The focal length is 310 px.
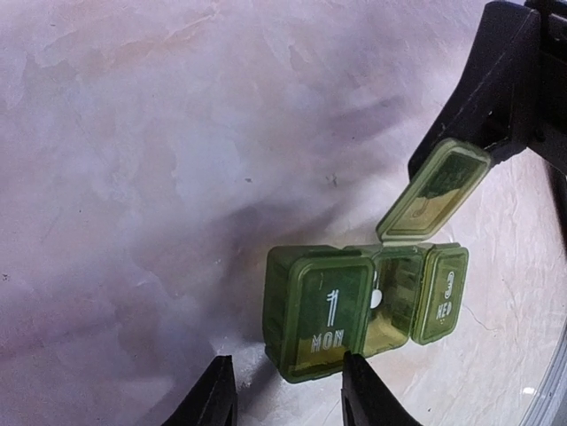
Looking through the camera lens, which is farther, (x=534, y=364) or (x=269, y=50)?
(x=534, y=364)

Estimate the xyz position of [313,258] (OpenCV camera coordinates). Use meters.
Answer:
(0.008, 0.012, 0.085)

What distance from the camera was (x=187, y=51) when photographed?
0.11 meters

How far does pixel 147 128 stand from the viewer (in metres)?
0.10

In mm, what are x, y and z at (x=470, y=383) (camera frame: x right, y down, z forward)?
(122, 111, 158)

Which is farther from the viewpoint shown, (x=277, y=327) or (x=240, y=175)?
(x=240, y=175)

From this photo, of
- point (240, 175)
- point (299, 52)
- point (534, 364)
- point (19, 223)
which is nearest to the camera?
point (19, 223)

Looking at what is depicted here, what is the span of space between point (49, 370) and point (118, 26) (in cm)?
12.4

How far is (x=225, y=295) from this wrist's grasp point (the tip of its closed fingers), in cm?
3.2

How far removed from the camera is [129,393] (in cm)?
8.1

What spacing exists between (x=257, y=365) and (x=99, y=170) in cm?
8.4

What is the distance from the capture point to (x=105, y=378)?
7.8cm

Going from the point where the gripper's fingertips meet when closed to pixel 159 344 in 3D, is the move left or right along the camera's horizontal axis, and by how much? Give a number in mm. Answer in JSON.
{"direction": "left", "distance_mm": 41}

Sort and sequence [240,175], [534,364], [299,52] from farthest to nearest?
[534,364] → [299,52] → [240,175]

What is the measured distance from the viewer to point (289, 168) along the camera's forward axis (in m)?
0.12

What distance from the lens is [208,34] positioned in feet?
0.36

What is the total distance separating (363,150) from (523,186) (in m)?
0.20

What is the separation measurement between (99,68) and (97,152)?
0.106 feet

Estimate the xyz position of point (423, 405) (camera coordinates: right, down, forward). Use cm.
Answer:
(7.6, 10.4, 13.6)

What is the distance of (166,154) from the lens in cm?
9.8

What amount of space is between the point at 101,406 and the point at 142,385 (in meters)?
0.02

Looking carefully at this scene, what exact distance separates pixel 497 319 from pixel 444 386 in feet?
0.24

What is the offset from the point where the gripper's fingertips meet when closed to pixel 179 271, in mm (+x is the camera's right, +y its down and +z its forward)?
(-35, -32, 1)

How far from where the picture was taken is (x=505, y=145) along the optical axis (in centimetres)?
9.5

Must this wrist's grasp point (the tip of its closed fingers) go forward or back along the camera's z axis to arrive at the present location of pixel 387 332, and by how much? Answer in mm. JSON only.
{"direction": "forward", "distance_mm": 19}

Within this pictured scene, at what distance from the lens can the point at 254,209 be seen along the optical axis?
110 millimetres

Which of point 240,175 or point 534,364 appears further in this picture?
point 534,364
